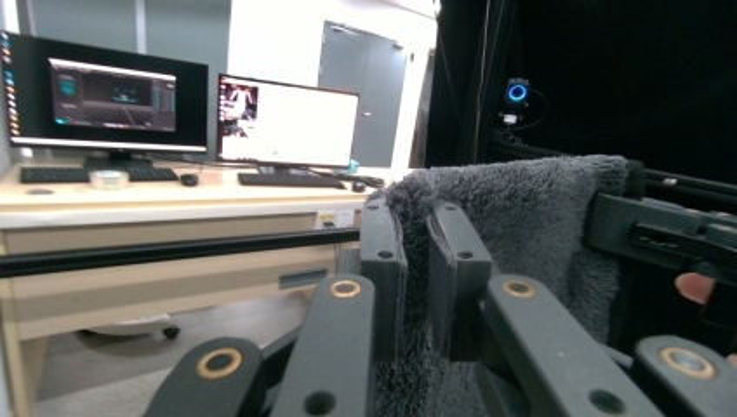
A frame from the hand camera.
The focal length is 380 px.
Give me the range from the camera to the spot at x=99, y=190.
115.6cm
Camera distance of the spot at x=654, y=209?
15.6cm
which of the spot at x=68, y=247 and the spot at x=278, y=96 does the camera see from farther away
the spot at x=278, y=96
